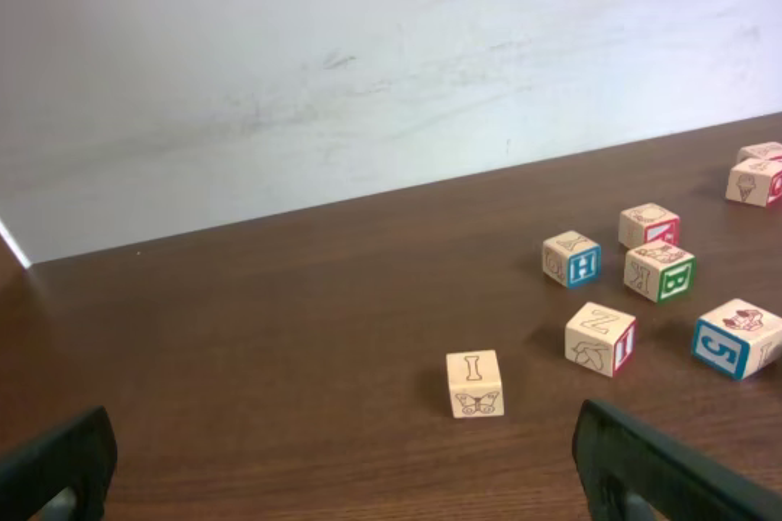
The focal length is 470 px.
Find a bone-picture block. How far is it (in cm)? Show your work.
Pixel: (477, 390)
Opposite edges: (472, 351), (478, 416)
Apparent span = sqrt((478 - 472)**2 + (416 - 351)**2) = 65 px
Physical span ~ 3.9 cm
Distance = focal length * physical span / apparent span = 470 * 3.9 / 65 = 28.2 cm
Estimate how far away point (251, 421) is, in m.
0.330
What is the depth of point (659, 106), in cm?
55.4
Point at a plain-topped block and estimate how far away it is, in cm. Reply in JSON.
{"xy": [650, 223], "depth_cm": 36.9}
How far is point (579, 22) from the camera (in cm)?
51.0
